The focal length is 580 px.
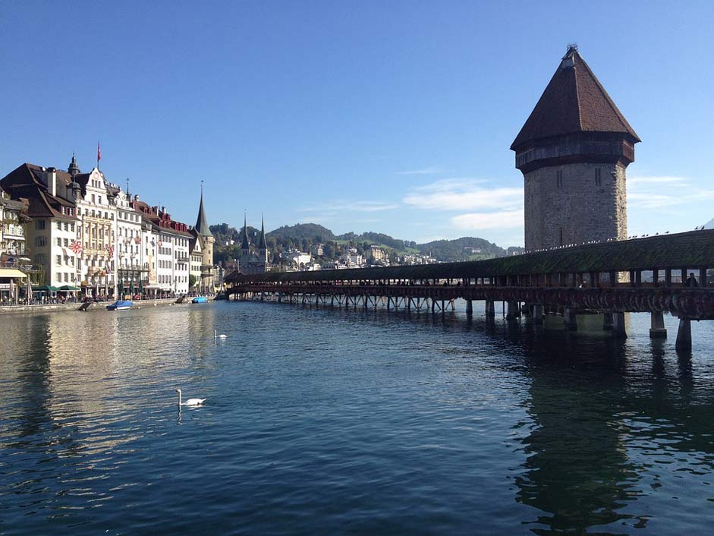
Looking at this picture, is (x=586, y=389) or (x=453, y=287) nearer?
(x=586, y=389)

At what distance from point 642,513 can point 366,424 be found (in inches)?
363

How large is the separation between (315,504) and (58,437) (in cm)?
1011

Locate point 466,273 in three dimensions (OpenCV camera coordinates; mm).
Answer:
(13664, 712, 72438)

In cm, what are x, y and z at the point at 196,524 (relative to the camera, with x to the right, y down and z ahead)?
(-330, 527, 1188)

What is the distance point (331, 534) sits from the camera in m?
11.5

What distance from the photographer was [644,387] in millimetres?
26438

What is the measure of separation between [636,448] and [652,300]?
22.1 m

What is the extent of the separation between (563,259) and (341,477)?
39.5m

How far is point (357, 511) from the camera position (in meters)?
12.5

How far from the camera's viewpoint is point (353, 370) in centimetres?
3105

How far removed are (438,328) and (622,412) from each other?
37216 millimetres

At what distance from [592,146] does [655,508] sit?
70463mm

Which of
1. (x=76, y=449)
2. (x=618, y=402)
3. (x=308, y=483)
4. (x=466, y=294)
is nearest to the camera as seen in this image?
(x=308, y=483)

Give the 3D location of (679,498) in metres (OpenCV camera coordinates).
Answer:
(7.49, 5.35, 13.45)

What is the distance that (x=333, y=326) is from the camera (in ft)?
206

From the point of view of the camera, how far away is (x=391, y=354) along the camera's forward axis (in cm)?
3762

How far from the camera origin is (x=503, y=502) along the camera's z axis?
13047mm

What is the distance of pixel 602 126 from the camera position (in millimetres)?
75500

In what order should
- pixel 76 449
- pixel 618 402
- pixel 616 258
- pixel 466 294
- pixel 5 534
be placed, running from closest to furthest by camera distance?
1. pixel 5 534
2. pixel 76 449
3. pixel 618 402
4. pixel 616 258
5. pixel 466 294

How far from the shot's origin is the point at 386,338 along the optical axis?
48625 millimetres

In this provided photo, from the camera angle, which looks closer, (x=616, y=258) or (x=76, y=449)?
(x=76, y=449)

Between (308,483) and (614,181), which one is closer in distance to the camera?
(308,483)
